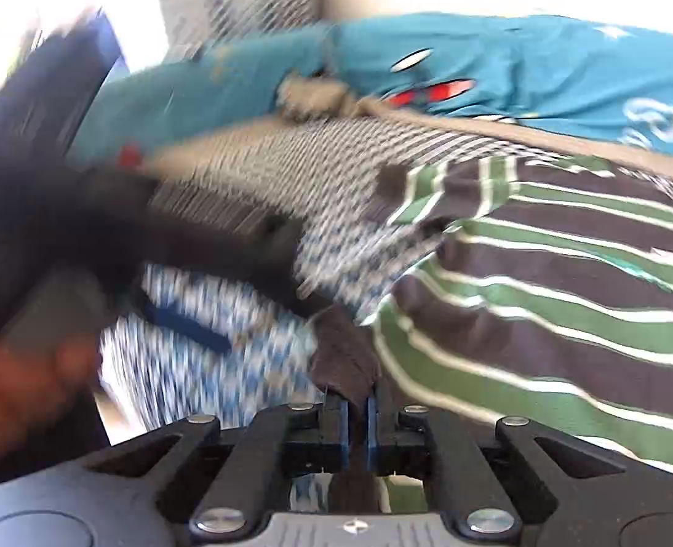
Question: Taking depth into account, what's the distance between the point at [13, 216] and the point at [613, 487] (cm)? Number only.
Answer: 18.6

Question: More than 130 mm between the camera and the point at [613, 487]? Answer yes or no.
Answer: no

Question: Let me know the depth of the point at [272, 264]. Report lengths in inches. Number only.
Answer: 5.6

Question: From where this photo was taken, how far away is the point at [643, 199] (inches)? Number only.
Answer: 14.3

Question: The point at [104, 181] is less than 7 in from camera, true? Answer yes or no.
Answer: yes

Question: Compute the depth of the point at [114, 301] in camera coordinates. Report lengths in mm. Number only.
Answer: 176

